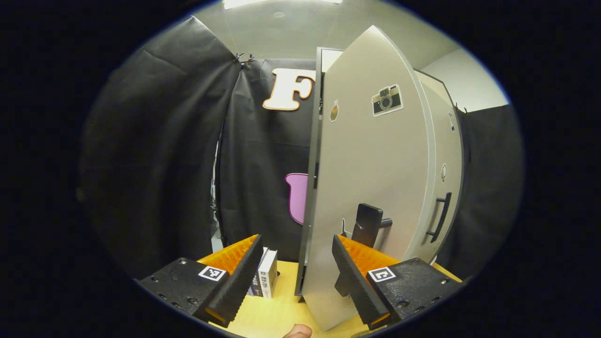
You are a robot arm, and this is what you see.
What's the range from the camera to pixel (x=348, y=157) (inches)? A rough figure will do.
~9 inches

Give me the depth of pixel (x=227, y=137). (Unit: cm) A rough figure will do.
~63 centimeters

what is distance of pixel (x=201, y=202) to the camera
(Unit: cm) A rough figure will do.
~55 centimeters

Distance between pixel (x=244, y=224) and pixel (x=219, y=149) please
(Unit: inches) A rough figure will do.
~17 inches

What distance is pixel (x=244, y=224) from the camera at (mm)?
~658 millimeters

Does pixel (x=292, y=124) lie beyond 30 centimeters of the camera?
yes

